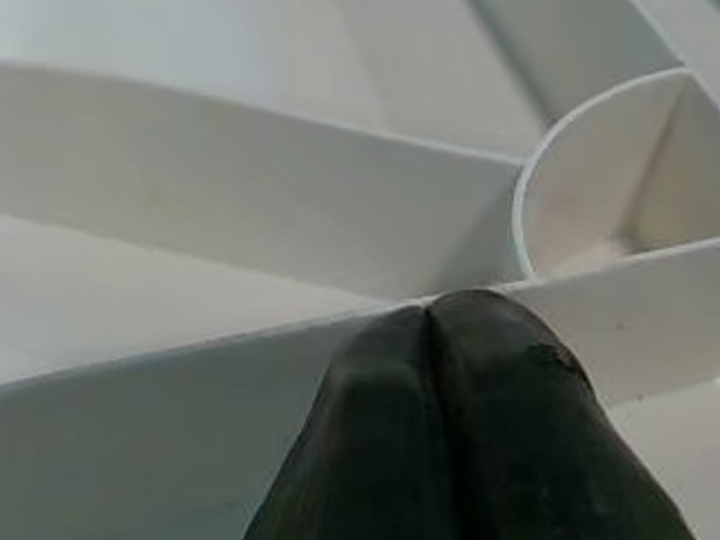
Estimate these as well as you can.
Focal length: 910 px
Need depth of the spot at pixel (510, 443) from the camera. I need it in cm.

6.4 cm

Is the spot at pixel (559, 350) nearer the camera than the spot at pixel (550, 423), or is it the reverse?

the spot at pixel (550, 423)

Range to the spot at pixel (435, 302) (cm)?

8.8 cm

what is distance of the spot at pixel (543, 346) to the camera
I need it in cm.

8.2 cm

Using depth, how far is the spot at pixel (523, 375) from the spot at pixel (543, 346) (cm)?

1.1 cm

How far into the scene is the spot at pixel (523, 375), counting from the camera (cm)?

7.2 cm

